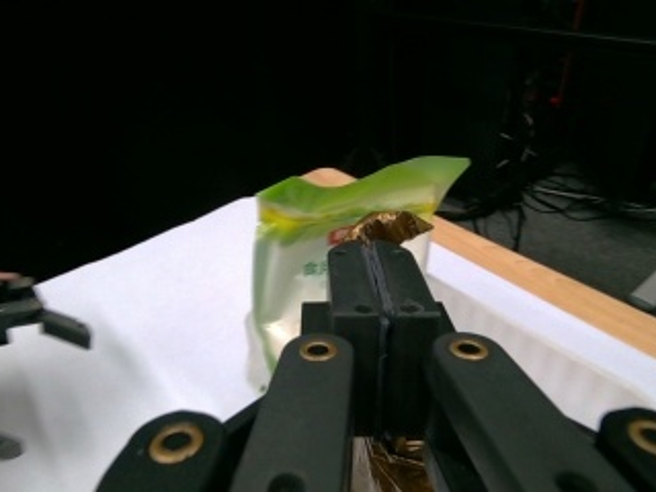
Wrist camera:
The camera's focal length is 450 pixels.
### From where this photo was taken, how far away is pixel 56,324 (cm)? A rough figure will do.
approximately 33 centimeters

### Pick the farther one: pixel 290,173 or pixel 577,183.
pixel 577,183

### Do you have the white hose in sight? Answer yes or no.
no

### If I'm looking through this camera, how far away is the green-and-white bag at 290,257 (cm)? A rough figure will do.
approximately 29 centimeters

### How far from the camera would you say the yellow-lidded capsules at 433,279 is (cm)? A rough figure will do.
I don't see the yellow-lidded capsules anywhere in the frame.

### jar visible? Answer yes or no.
no

